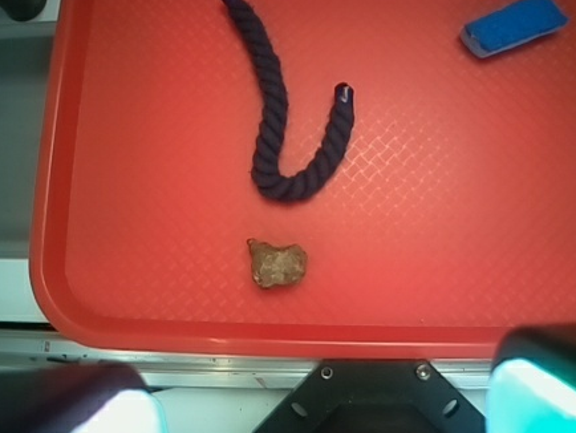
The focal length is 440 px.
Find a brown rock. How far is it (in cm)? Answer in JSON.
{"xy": [275, 264], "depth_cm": 27.4}
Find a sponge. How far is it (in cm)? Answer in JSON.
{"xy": [515, 24], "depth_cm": 30.0}
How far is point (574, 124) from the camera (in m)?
0.30
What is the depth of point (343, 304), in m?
0.28
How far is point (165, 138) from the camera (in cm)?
29.4
